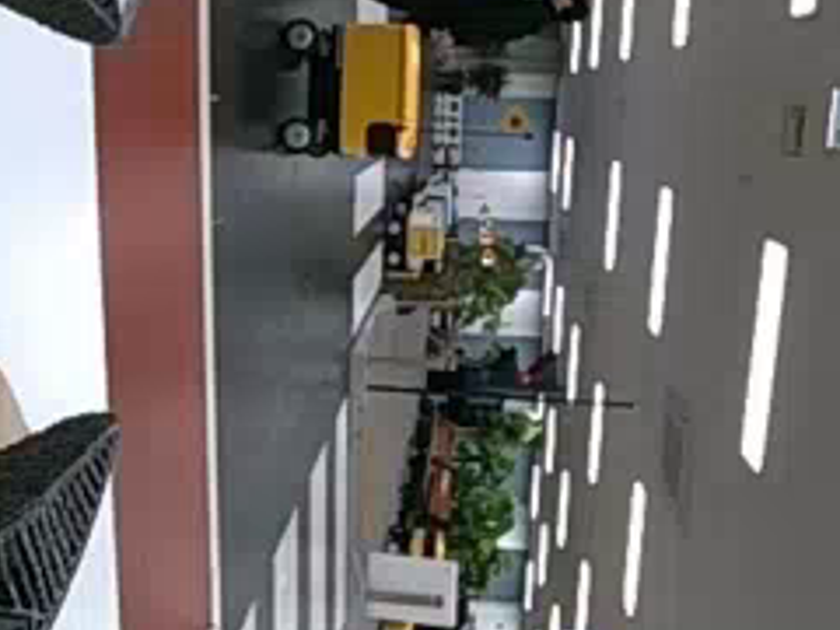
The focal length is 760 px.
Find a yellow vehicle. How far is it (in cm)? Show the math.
Position in the image: (362, 57)
Opposite edges: (348, 157), (353, 27)
Span in the image = √((353 - 348)² + (157 - 27)²) = 130 px
Actual span ≈ 69.6 cm
Distance from the camera = focal length × actual span / span in the image = 760 × 69.6 / 130 = 406.9 cm
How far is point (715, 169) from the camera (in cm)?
514.9
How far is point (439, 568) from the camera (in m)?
7.41
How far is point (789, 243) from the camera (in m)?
3.87
